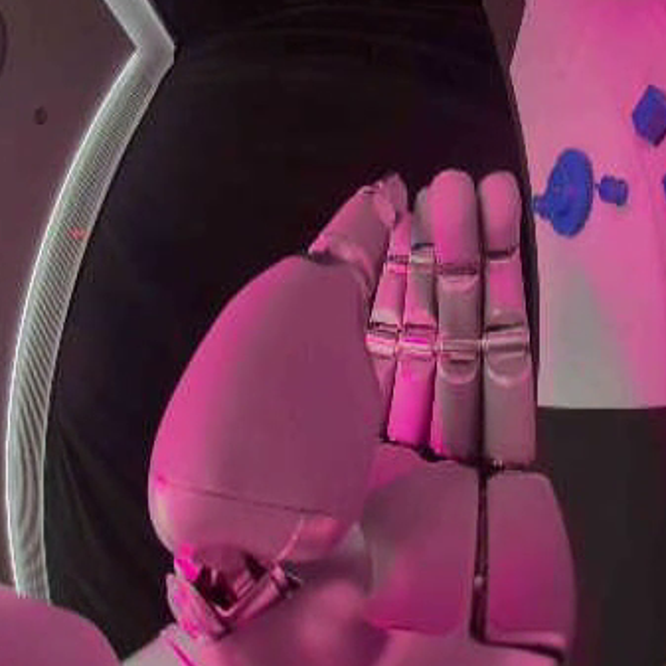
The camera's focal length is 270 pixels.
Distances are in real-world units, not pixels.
The direct distance between the spot at pixel column 538, row 358 and the spot at pixel column 216, row 48 works out to 1549 millimeters.
The real-world distance between the spot at pixel column 271, row 99 and the spot at pixel column 105, row 184 is approximately 983 millimeters.
Looking at the spot at pixel column 431, row 14 and the spot at pixel column 216, row 48, what sits nearer the lens is the spot at pixel column 431, row 14.
The spot at pixel column 538, row 358 appears at a camera distance of 228 millimeters.
Comparing how far the spot at pixel column 271, row 99 and the spot at pixel column 105, row 184 are from the camera, the nearer is the spot at pixel column 271, row 99.
Seen from the camera, the spot at pixel column 552, row 89 lies at a depth of 157 millimeters.
As far as I can tell, the spot at pixel column 184, row 251 is 760 millimeters from the camera.
